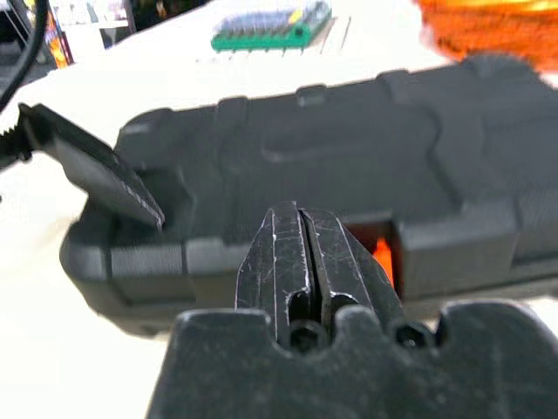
If I'm looking through this camera, how far away is pixel (106, 291), in cm? Tell me briefly.
Answer:
It's about 13.5 cm away.
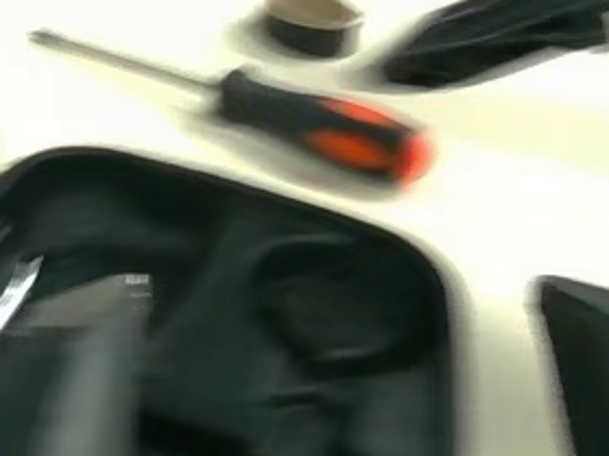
If I'm looking through this camera, how far away is pixel (302, 385), in cm? Tell me briefly.
Answer:
It's about 21.5 cm away.
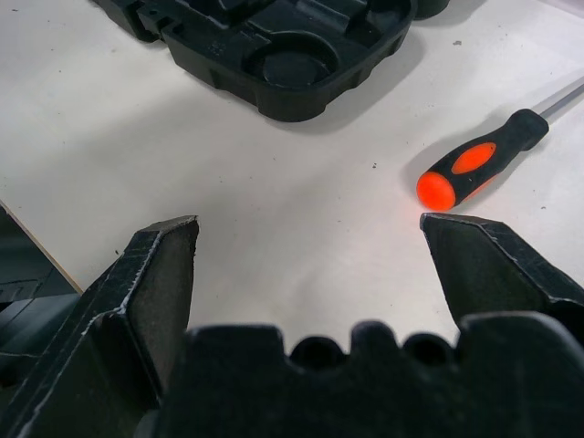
If I'm looking through this camera, how far away is pixel (550, 242), in cm? Tell me briefly.
Answer:
It's about 17.9 cm away.
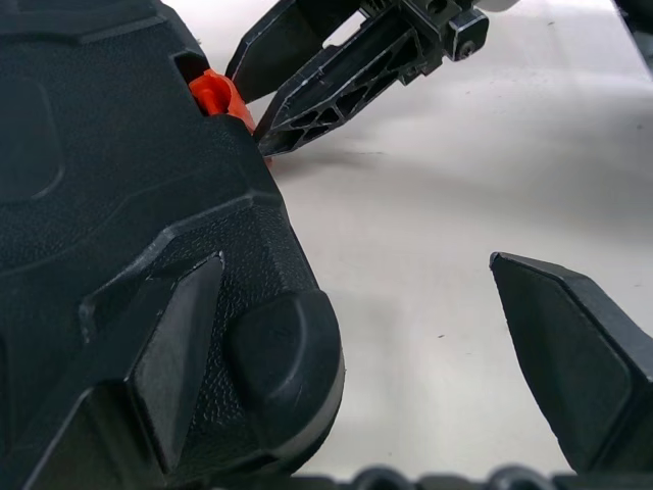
If I'm looking through this camera, how far away is pixel (355, 264), in cm? Tell me briefly.
Answer:
It's about 16.3 cm away.
